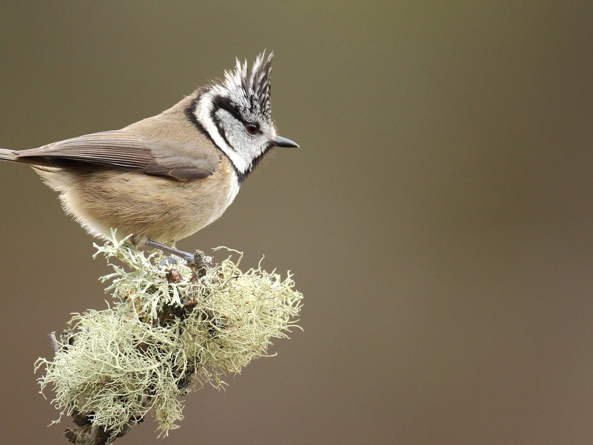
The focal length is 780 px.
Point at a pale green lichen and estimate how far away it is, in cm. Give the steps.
Pixel: (165, 336)
Edges: (43, 389), (290, 280)
Size in the image = sqrt((290 - 43)^2 + (389 - 280)^2) = 270 px
Physical size: about 7.3 cm
Distance from the camera = focal length * physical size / size in the image = 780 * 7.3 / 270 = 21.1 cm
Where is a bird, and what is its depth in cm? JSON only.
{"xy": [162, 162], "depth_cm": 25.3}
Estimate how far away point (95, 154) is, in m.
0.244
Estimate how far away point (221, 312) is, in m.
0.212
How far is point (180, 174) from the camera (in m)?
0.252
